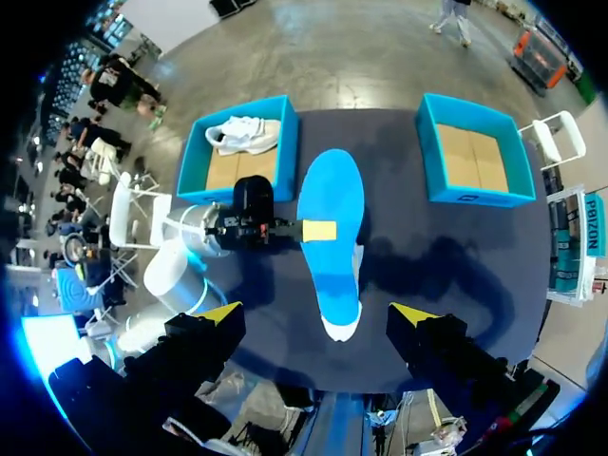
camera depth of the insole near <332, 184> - 253 mm
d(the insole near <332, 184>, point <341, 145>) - 397 mm
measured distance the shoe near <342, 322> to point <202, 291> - 258 mm
